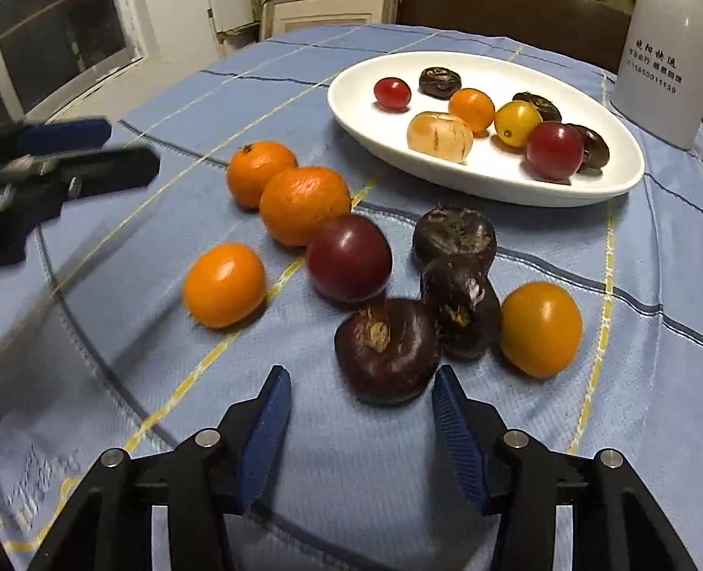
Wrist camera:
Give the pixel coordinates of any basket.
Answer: I can't spot any basket.
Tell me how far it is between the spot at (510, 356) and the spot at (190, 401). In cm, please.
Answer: The 3D distance between the spot at (510, 356) and the spot at (190, 401) comes to 13.5 cm.
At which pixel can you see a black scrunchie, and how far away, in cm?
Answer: I'd need a view that shows the black scrunchie, and this one doesn't.
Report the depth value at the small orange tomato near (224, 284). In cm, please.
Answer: Along the camera's viewing axis, the small orange tomato near (224, 284) is 13.7 cm out.
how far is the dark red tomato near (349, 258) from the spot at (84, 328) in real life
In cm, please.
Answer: As the crow flies, the spot at (84, 328) to the dark red tomato near (349, 258) is 16.9 cm.
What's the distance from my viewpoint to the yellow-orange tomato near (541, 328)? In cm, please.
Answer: The yellow-orange tomato near (541, 328) appears at a camera distance of 10.9 cm.
